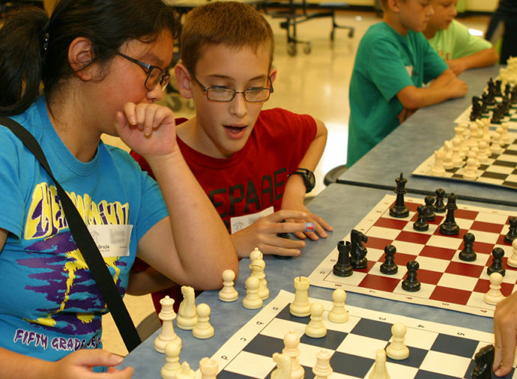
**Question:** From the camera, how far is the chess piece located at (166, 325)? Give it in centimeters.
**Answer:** 140.0 cm

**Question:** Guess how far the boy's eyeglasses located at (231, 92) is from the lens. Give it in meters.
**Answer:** 1.794 m

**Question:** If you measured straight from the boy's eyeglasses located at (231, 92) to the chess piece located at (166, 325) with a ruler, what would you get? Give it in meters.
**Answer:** 0.539 m

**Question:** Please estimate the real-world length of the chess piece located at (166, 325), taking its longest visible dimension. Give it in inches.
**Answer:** 3.1 in

